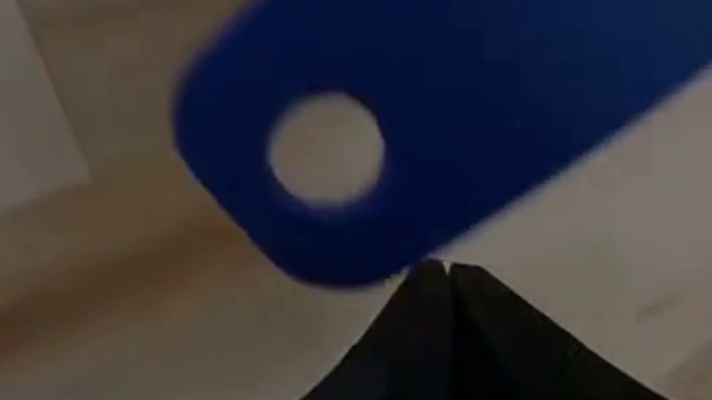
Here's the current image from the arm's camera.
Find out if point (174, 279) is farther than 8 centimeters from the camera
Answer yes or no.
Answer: Yes
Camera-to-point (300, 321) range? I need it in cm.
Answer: Approx. 12.3 centimeters
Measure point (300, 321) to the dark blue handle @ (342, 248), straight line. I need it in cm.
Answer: Approx. 5.7 centimeters
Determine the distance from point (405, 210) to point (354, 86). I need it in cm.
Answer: Approx. 1.3 centimeters
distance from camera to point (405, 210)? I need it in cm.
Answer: Approx. 6.7 centimeters
